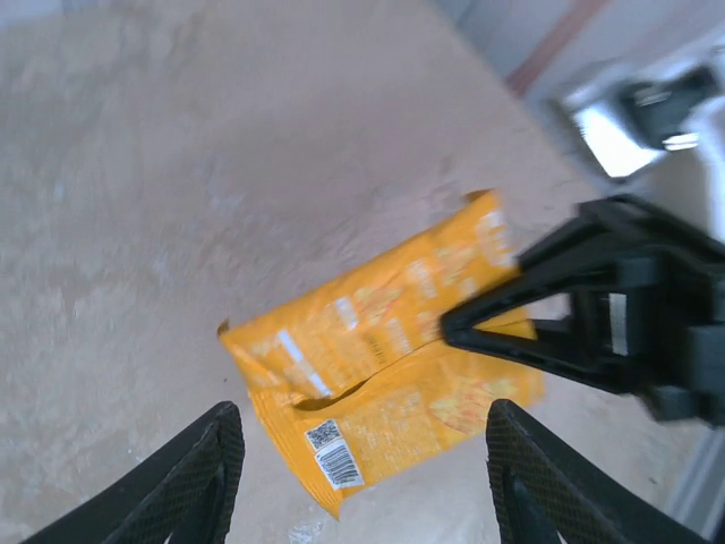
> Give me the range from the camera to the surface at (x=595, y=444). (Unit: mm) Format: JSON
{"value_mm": 413}
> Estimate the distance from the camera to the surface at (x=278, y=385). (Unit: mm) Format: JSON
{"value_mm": 197}
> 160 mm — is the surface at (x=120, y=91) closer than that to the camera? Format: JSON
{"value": false}
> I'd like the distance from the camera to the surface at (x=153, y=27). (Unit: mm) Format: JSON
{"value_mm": 418}
